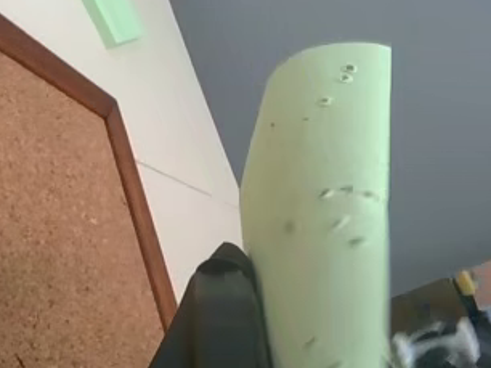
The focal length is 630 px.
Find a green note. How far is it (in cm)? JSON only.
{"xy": [326, 238], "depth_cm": 7.4}
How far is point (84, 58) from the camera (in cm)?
35.2
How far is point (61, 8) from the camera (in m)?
0.348
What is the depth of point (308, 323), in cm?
7.0
